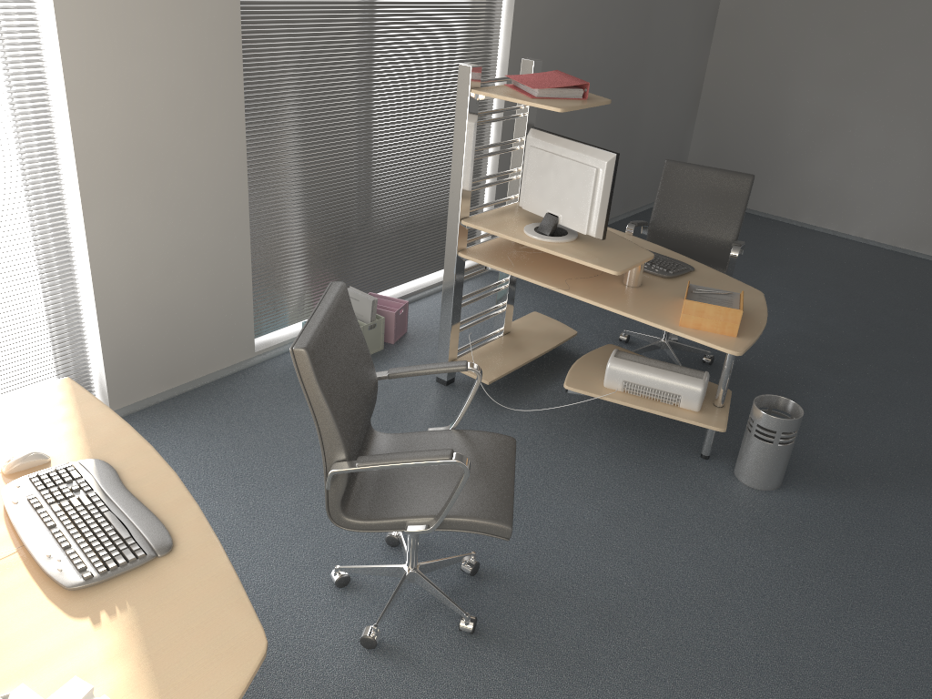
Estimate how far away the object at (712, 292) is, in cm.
338.1
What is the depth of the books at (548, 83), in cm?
352.3
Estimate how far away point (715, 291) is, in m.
3.395
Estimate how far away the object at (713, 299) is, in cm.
330.6
